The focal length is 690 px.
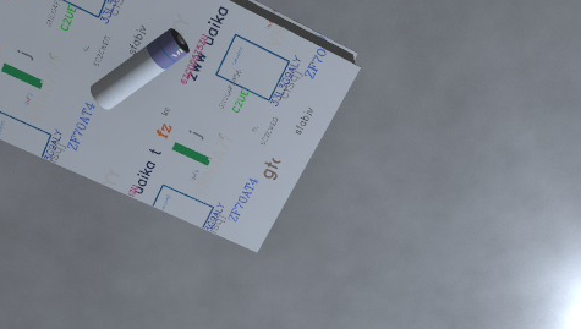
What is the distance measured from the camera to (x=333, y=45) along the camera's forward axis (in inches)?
14.16

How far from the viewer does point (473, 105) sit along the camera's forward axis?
1.232ft

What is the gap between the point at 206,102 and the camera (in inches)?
13.80

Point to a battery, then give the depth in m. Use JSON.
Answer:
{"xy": [140, 69], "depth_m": 0.330}

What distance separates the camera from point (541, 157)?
386mm

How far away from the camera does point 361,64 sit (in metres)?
0.369

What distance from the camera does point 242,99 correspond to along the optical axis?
0.349 m

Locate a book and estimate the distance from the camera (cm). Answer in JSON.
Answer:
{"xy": [179, 125], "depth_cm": 35.6}
